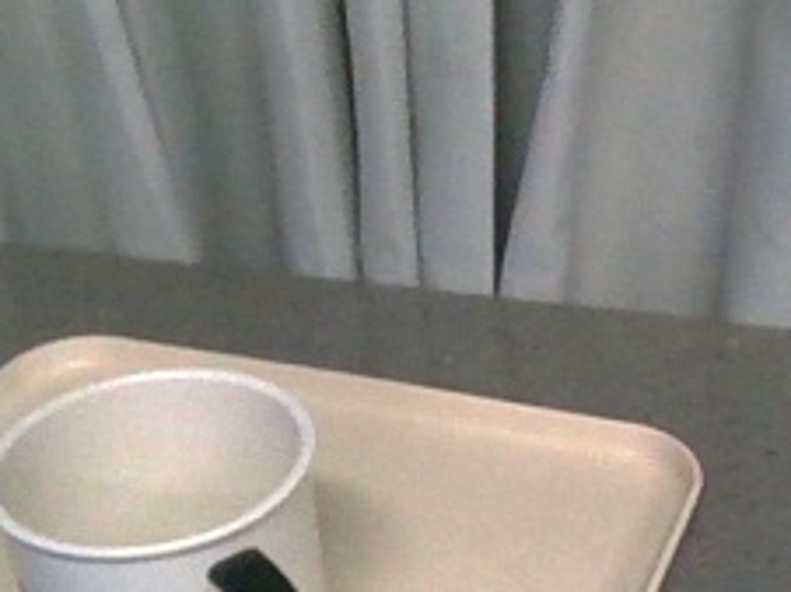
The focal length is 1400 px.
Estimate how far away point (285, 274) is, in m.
0.701
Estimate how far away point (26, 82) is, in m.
0.697
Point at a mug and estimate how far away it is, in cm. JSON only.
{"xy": [152, 502], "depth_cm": 45.8}
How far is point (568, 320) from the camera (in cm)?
65.6
